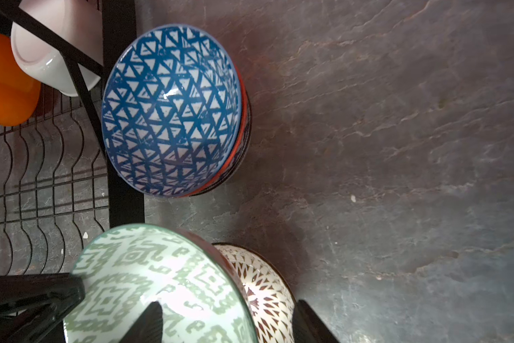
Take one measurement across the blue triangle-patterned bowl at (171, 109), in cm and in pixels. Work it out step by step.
True span ~ 11.5 cm
Edges: (176, 25), (176, 197)
Span in pixels = 197 - 25 = 172 px
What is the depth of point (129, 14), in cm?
26.5
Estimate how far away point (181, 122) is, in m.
0.213
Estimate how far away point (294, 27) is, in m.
0.229
